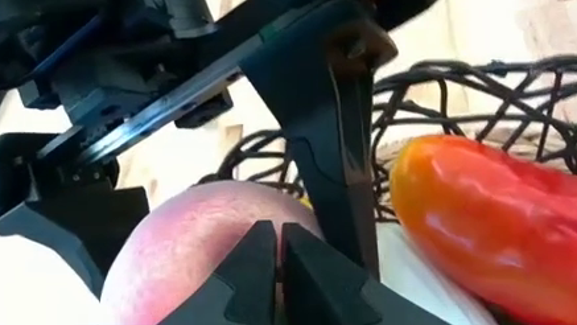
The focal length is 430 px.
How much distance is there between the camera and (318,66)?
11.6cm

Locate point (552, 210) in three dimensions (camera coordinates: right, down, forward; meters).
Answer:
(0.108, 0.020, 0.188)

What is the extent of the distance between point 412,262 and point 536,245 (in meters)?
0.054

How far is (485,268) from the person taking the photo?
190 millimetres

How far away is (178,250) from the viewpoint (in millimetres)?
108

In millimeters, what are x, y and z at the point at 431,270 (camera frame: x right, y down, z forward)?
(67, 51, 211)

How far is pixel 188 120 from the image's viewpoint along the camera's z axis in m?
0.155

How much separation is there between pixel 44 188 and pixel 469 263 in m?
0.177

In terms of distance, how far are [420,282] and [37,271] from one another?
33.8 centimetres

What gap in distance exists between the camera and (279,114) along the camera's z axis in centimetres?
12.3

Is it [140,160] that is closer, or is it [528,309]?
[528,309]

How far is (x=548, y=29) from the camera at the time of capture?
1.265 ft

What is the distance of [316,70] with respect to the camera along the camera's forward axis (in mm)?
116

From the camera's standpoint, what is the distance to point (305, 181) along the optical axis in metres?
0.129

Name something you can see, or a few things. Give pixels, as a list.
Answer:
- peach (190, 249)

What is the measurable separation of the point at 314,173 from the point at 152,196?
0.982 ft

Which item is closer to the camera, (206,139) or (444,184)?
(444,184)

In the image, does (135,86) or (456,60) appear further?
(456,60)
